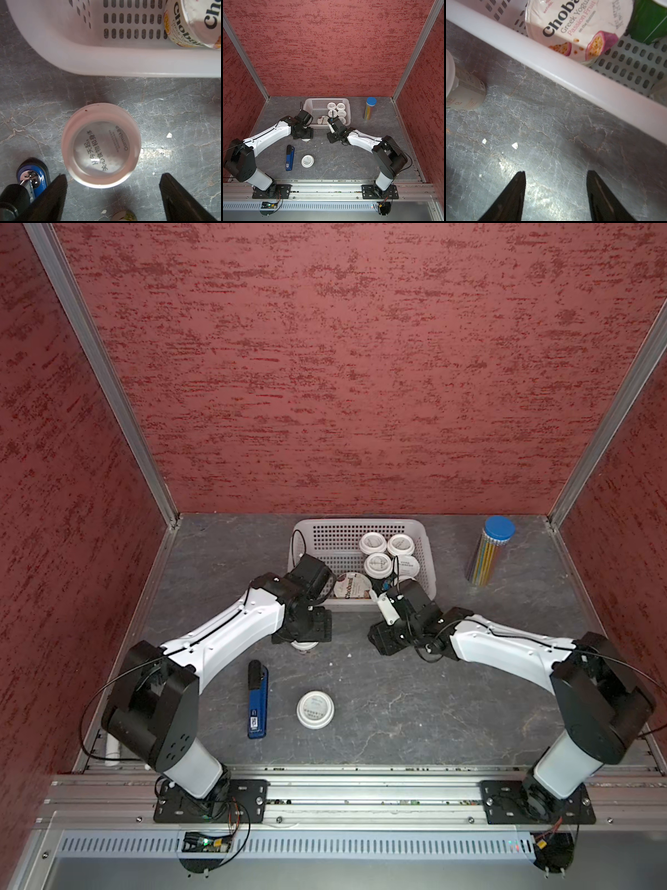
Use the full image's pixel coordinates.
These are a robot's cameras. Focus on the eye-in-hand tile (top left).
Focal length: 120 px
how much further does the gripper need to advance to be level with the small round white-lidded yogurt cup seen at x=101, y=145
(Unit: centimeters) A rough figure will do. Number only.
3
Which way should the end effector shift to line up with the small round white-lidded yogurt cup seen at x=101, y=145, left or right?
left
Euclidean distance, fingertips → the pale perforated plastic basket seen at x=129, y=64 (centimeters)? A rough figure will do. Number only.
8
